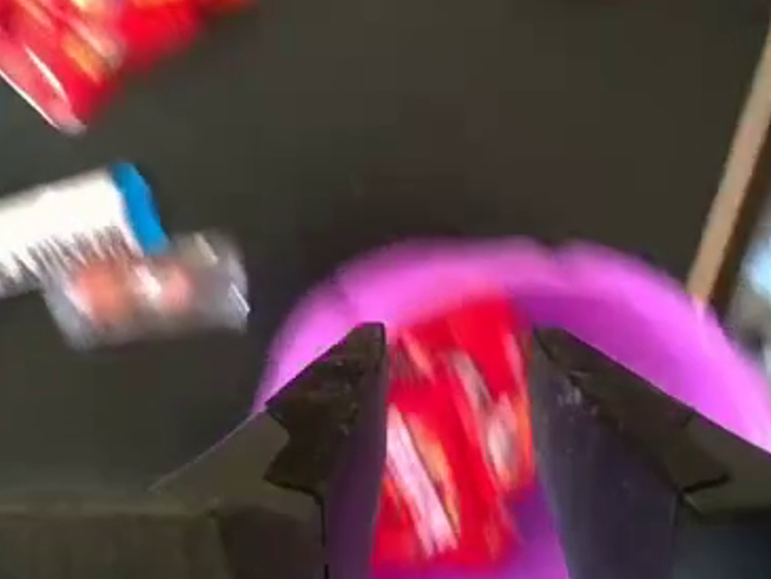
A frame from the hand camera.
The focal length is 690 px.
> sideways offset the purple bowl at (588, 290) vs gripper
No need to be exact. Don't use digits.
right: forty-three millimetres
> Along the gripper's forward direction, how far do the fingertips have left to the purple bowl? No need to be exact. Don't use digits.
eighty-four millimetres
